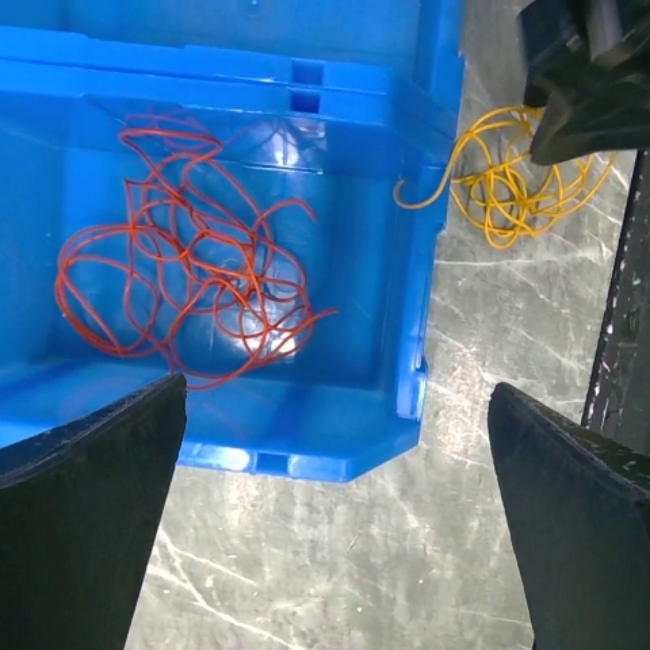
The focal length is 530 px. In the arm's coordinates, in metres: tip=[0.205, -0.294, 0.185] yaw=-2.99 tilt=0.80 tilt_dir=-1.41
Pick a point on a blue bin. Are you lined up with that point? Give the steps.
Blue bin: pixel (29, 165)
Where the gripper would land if lowered straight down: (351, 334)
Gap right in the image ≈ -0.173 m
Gap up in the image ≈ 0.092 m
Image right, in the arm's axes = (cos(yaw), sin(yaw)) = (cos(-2.99), sin(-2.99)) = (-0.989, -0.151)
Image up, in the arm's axes = (-sin(yaw), cos(yaw)) = (0.151, -0.989)
Move = gap right · image right + gap up · image up = -0.173 · (-0.989, -0.151) + 0.092 · (0.151, -0.989) = (0.185, -0.065) m
New position = tip + move = (0.205, -0.294) + (0.185, -0.065) = (0.390, -0.359) m
Distance to move = √(0.185² + (-0.065)²) = 0.196 m
Lined up (within 0.02 m)? 0.196 ≥ 0.02, so no
